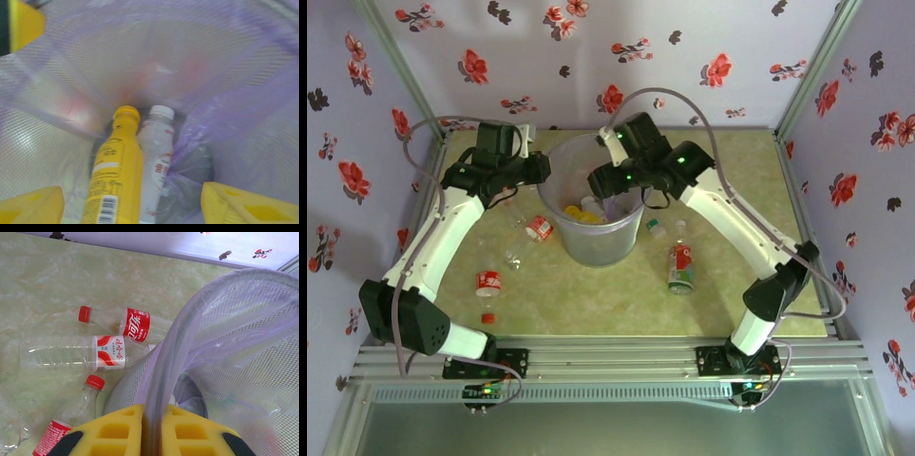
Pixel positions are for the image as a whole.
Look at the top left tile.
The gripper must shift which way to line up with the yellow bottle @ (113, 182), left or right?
left
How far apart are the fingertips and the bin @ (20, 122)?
approximately 16.7 cm
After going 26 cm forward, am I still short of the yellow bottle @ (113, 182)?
no
